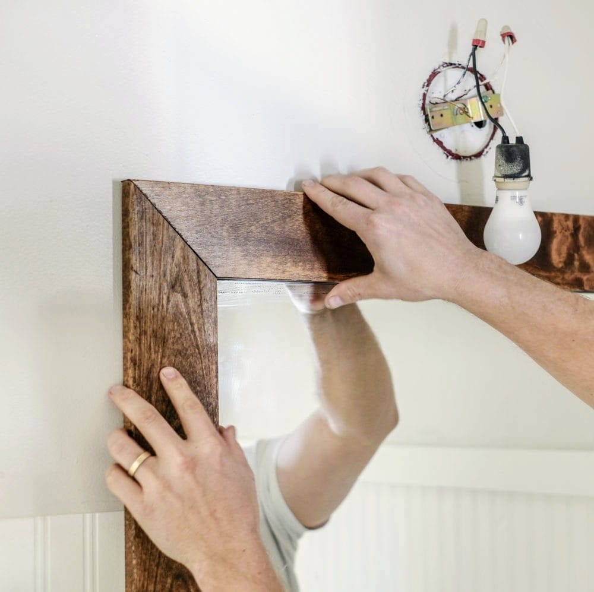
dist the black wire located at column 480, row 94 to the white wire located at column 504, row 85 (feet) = 0.1
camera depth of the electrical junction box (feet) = 4.0
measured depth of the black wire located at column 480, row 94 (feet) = 4.0
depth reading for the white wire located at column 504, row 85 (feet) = 4.0
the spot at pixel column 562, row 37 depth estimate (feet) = 4.3
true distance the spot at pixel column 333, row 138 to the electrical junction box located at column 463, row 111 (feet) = 0.5
